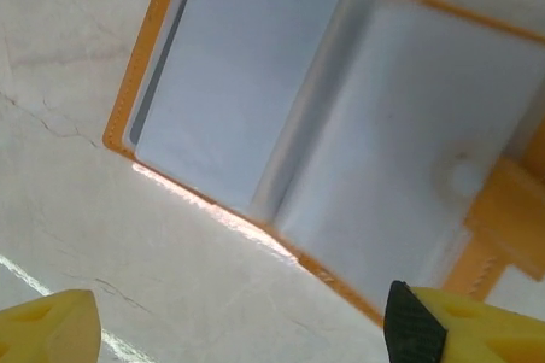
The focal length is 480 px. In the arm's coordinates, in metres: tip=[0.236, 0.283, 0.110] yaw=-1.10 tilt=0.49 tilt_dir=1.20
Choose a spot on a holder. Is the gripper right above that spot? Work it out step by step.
Holder: at (351, 127)
Going straight down, the gripper lands at: (321, 207)
Error right in the picture ≈ 0.012 m
Error up in the picture ≈ 0.030 m
Picture right, in the arm's axes = (cos(yaw), sin(yaw)) = (cos(-1.10), sin(-1.10)) = (0.454, -0.891)
Picture up, in the arm's axes = (-sin(yaw), cos(yaw)) = (0.891, 0.454)
Move = error right · picture right + error up · picture up = 0.012 · (0.454, -0.891) + 0.030 · (0.891, 0.454) = (0.032, 0.003) m
Goal = tip + move = (0.236, 0.283) + (0.032, 0.003) = (0.268, 0.286) m
Distance to move = √(0.032² + 0.003²) = 0.032 m
Lined up (within 0.02 m)? 0.032 ≥ 0.02, so no
